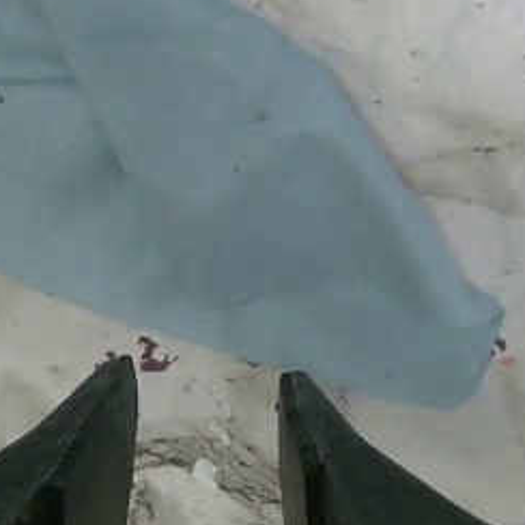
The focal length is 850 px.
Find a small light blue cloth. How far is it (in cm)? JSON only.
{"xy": [175, 173], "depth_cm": 19.6}
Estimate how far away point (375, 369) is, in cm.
20.0
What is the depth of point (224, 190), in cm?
19.4
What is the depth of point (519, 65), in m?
0.17
